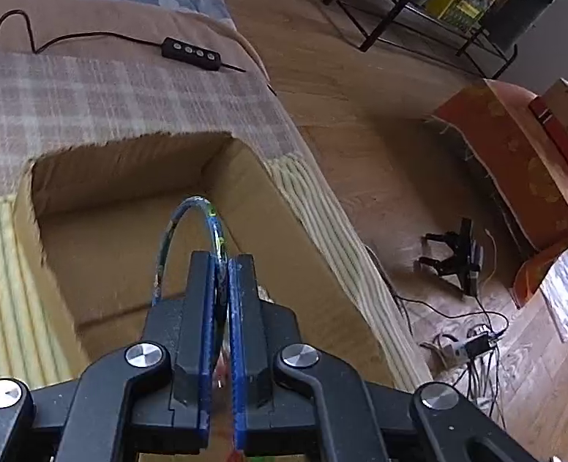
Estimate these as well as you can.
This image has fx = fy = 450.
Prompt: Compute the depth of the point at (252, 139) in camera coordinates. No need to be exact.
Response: 17 inches.

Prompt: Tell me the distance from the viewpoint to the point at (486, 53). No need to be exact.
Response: 110 inches.

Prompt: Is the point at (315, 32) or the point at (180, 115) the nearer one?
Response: The point at (180, 115).

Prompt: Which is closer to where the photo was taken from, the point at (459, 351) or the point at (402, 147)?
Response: The point at (459, 351).

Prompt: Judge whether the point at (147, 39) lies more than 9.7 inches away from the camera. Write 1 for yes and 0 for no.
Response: 1

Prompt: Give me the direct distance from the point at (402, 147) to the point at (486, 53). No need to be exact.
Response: 78 inches.

